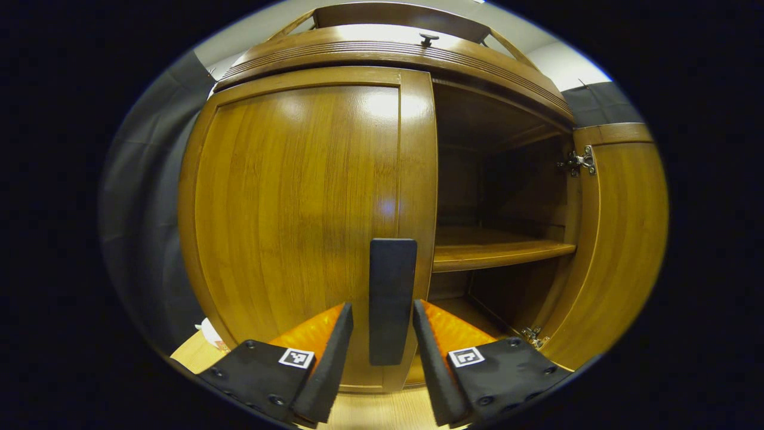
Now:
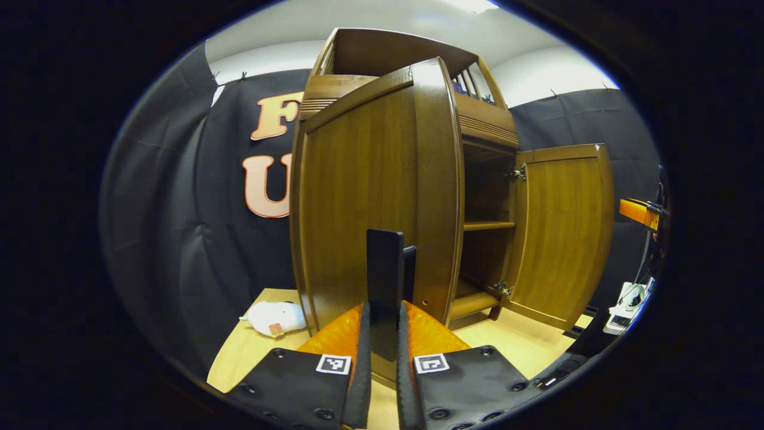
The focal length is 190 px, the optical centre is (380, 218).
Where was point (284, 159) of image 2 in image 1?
hidden
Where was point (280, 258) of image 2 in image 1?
hidden
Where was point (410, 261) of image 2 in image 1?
moved
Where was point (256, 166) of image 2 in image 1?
hidden
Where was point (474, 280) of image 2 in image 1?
[498, 319]
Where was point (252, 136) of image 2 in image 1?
hidden
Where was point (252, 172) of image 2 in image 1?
hidden
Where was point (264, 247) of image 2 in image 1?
hidden
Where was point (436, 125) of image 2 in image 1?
moved
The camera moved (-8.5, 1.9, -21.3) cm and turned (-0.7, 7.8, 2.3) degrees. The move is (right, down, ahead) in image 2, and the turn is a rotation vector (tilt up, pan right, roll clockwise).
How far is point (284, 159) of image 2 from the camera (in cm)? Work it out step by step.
In image 1: hidden, so can't triangulate
Depth ≈ 74.3 cm
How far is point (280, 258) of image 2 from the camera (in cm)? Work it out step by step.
In image 1: hidden, so can't triangulate
Depth ≈ 82.9 cm
